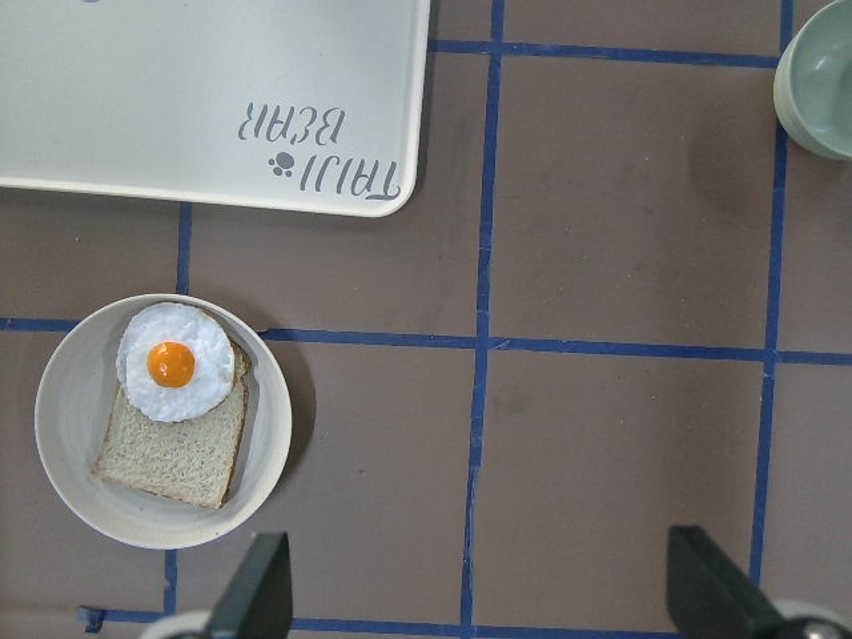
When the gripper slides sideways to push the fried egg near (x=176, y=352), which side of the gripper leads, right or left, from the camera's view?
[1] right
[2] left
[2] left
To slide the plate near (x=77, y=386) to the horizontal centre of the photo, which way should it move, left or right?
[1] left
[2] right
[2] right
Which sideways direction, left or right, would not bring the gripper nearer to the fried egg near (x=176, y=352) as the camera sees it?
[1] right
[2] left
[1] right
